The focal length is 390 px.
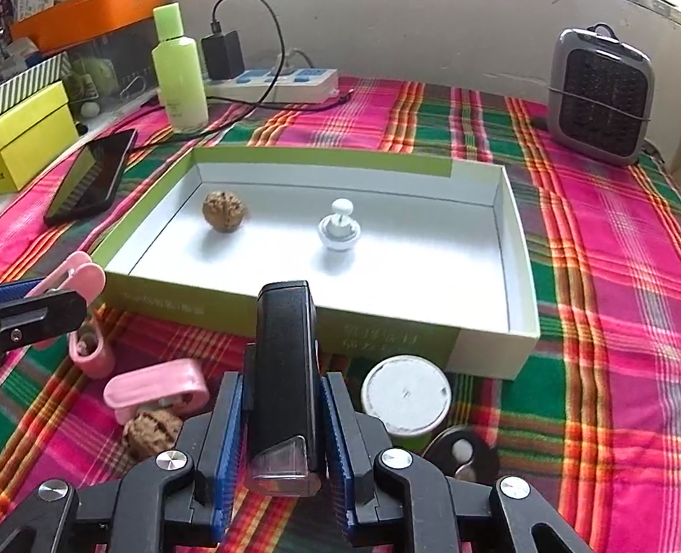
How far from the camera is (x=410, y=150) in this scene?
0.342m

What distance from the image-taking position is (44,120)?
1.235 feet

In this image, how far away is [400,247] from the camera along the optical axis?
0.246m

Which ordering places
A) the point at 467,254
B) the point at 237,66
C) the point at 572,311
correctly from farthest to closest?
1. the point at 237,66
2. the point at 467,254
3. the point at 572,311

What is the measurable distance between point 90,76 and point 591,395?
0.727m

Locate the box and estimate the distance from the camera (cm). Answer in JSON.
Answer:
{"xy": [318, 157], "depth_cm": 27.6}

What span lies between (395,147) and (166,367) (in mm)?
277

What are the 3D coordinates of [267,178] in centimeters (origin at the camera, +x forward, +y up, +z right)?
(29.6, 7.7, -5.6)

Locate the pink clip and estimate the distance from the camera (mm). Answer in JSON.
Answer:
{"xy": [76, 270], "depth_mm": 141}

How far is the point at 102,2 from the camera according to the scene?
0.393m

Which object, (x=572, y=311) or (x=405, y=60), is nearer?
(x=572, y=311)

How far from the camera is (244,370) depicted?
0.114m

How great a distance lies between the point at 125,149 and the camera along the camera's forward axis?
1.171 feet

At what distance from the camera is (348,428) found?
0.089m

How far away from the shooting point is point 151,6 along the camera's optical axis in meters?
0.486

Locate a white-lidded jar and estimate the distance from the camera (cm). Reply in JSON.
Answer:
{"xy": [404, 394], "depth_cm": 14.1}

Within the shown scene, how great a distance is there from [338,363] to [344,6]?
1.876 ft

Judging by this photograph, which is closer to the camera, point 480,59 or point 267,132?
point 267,132

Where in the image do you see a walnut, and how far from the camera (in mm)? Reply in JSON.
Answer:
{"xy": [152, 429], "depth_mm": 136}

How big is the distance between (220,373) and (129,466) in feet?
0.215

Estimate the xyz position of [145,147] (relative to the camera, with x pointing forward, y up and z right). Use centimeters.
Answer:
(38.1, 14.6, -21.1)
